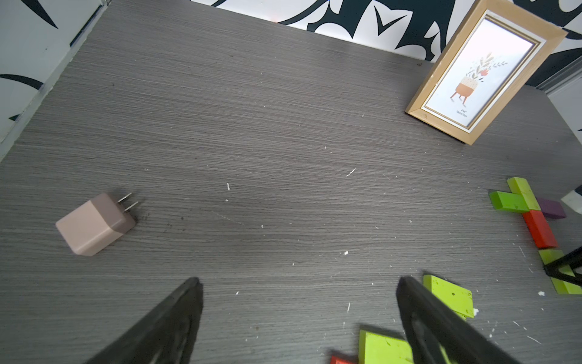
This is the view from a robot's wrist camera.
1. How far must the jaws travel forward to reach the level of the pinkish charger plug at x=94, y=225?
9.4 cm
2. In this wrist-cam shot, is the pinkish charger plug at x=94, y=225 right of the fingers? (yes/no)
No
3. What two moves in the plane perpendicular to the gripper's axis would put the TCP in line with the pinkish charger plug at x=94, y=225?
Left: 19.7 cm and down: 4.2 cm
